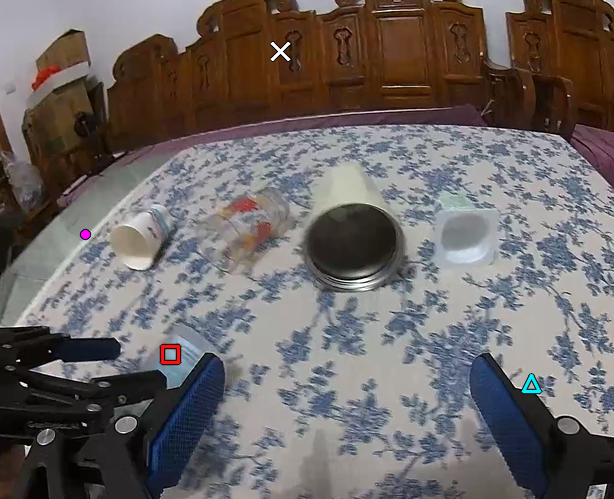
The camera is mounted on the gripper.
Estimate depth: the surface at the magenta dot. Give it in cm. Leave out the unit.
58.5
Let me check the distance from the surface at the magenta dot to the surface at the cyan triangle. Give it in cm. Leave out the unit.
77.9
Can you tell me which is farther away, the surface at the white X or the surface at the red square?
surface at the white X
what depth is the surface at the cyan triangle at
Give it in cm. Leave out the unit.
18.3
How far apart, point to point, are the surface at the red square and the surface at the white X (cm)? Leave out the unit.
143.0
